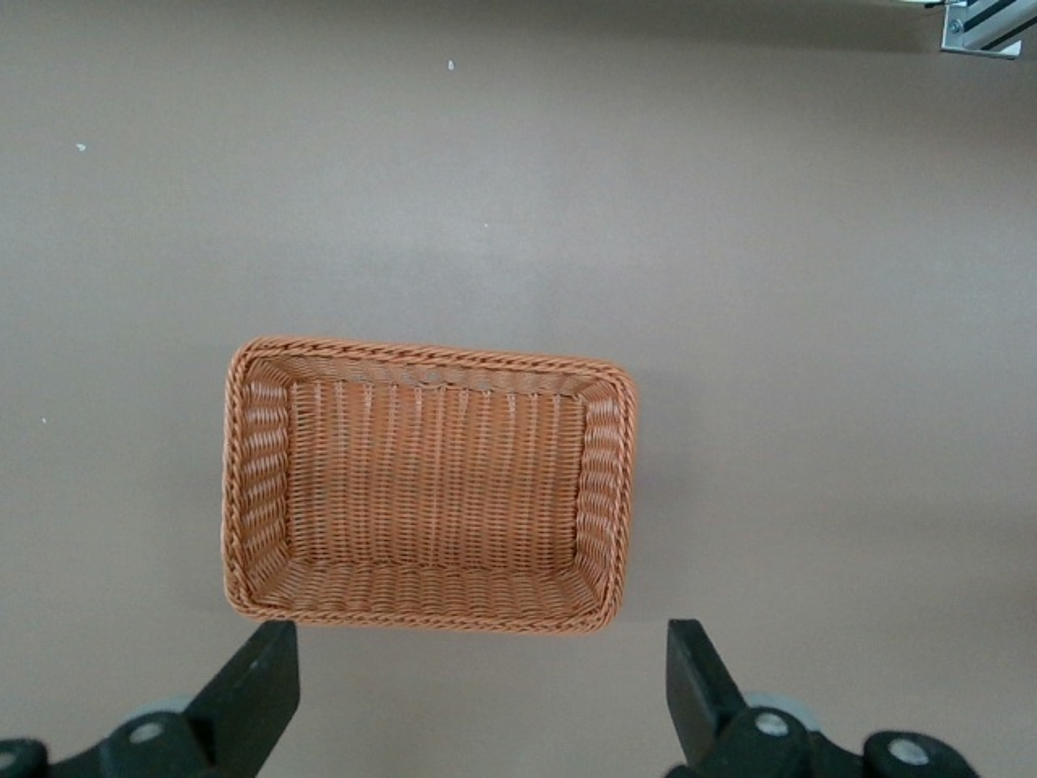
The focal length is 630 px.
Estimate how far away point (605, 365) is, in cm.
54.0
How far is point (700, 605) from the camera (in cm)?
63.2
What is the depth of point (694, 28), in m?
0.58
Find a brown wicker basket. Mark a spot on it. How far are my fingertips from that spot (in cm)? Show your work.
Where the fingertips would meet: pixel (484, 633), depth ≈ 16.4 cm
Brown wicker basket: pixel (412, 485), depth ≈ 59.5 cm
Ahead = object depth - fingertip depth = 59.5 - 16.4 = 43.1 cm
Right of the fingertips ≈ -9.5 cm
Down from the fingertips ≈ 2.2 cm
Distance = √(ahead² + right² + down²) = √(43.1² + (-9.5)² + 2.2²) = 44.2 cm
